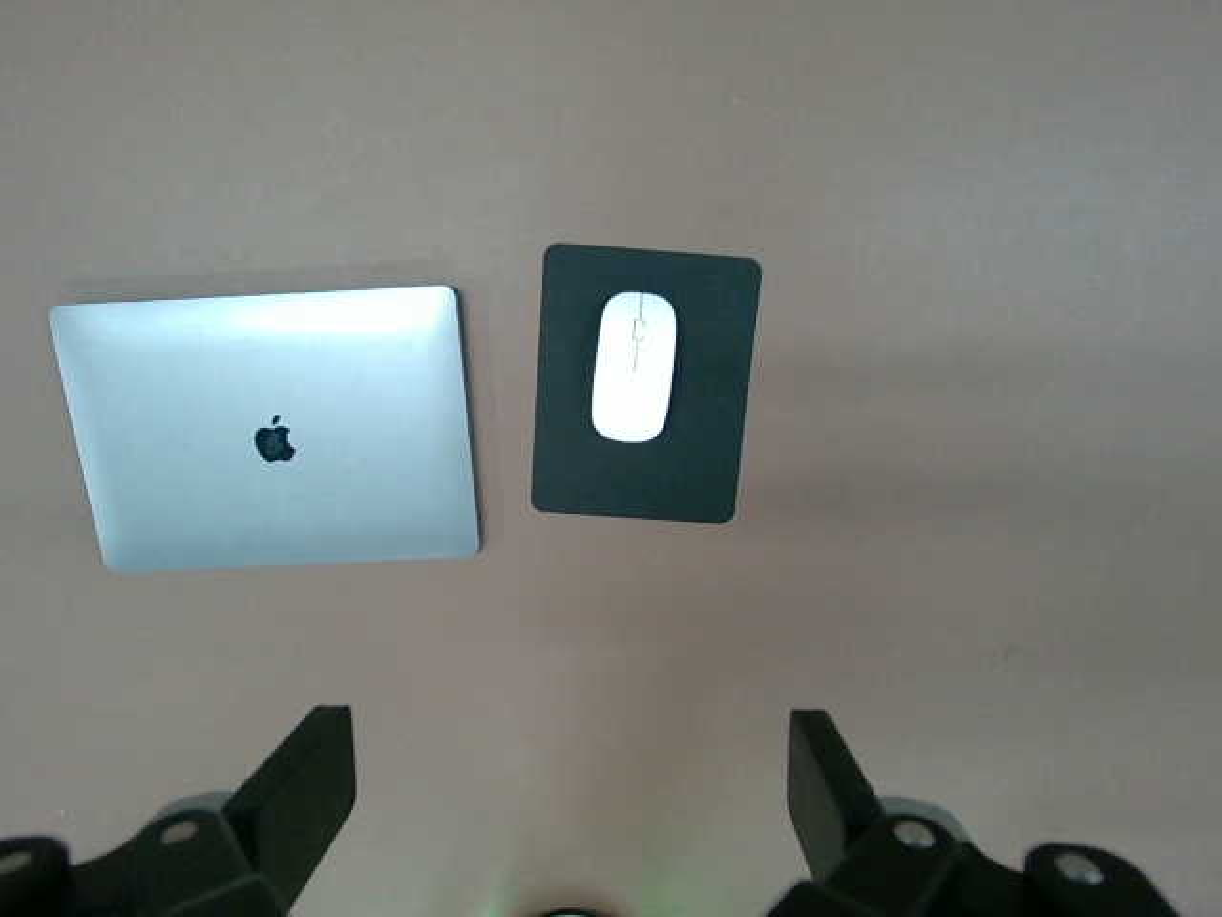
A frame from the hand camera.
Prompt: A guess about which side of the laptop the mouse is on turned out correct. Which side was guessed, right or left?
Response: Right

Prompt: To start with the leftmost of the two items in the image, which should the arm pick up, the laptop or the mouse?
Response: The laptop

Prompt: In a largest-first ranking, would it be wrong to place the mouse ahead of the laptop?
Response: Yes

